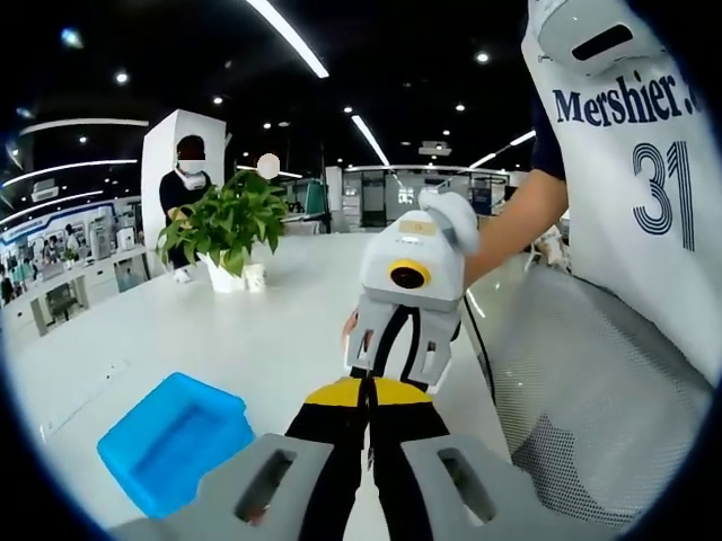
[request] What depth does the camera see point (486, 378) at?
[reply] about 281 mm
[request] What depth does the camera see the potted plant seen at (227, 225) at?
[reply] about 471 mm
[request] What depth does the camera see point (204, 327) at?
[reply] about 415 mm
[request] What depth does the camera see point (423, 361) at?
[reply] about 164 mm
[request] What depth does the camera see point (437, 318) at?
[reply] about 180 mm
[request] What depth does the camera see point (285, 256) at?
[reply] about 1085 mm
